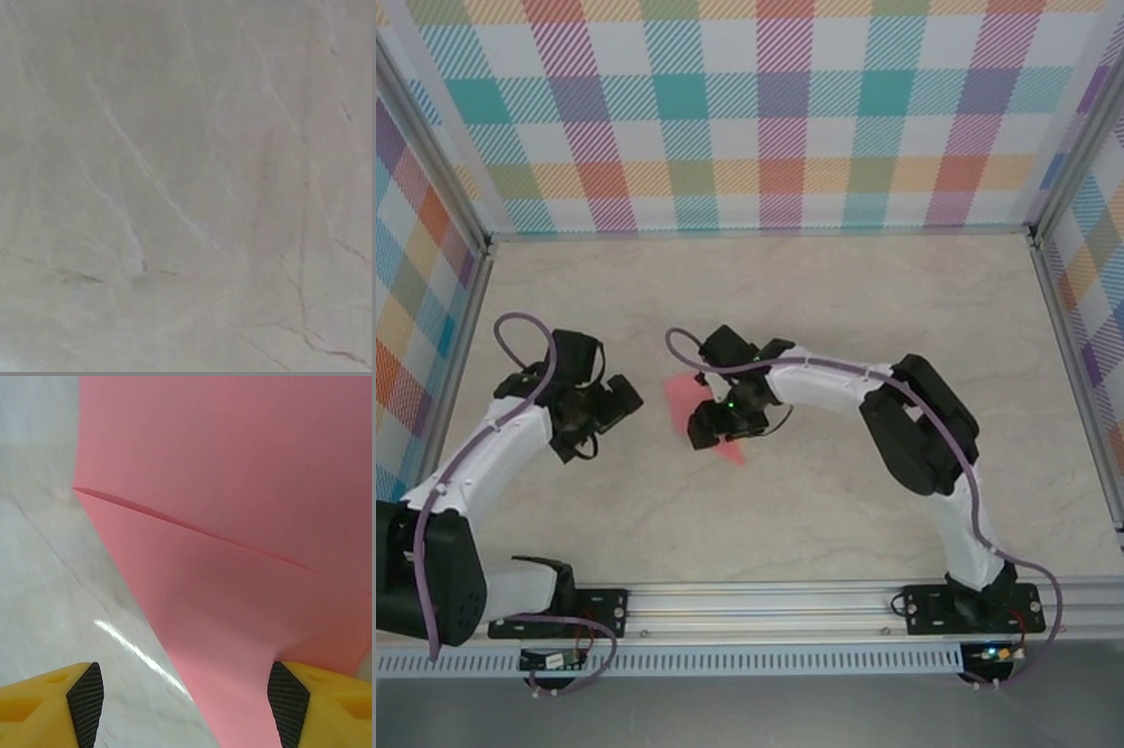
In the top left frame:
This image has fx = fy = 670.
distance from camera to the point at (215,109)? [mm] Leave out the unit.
158

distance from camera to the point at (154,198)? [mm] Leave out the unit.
161

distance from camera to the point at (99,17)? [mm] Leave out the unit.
152

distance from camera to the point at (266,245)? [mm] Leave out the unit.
166

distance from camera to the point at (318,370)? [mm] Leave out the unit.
174

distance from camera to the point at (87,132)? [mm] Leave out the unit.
156

